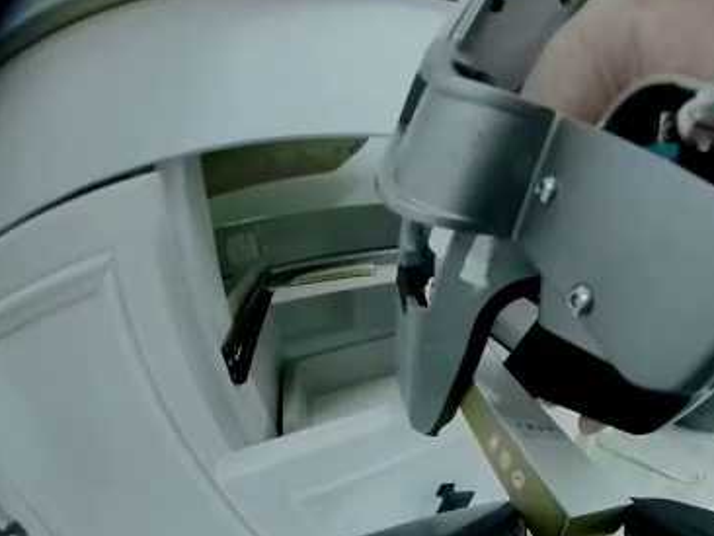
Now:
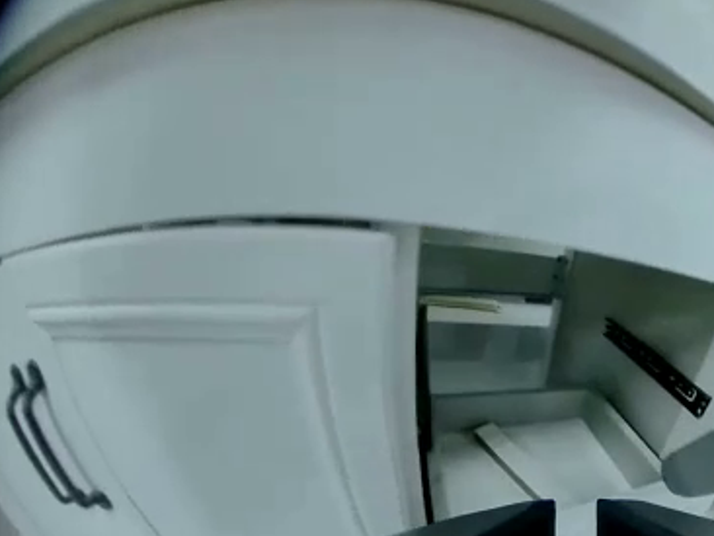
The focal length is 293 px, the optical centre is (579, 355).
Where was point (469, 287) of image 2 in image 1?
[334, 251]
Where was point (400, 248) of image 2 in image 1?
[169, 184]
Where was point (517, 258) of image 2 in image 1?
[374, 210]
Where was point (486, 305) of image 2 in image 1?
[362, 269]
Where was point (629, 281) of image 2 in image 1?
hidden
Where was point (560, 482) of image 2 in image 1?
hidden
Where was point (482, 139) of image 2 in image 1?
[211, 75]
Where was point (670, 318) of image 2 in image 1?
hidden
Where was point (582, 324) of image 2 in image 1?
hidden
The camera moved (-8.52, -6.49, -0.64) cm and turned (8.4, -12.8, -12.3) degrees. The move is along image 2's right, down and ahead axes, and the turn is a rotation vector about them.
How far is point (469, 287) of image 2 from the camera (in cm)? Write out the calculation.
Same point in image 1: (334, 251)
Lens distortion: too large to triangulate
Estimated depth ≈ 52.8 cm
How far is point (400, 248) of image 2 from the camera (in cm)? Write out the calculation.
Same point in image 1: (169, 184)
Lens distortion: too large to triangulate
Estimated depth ≈ 11.2 cm
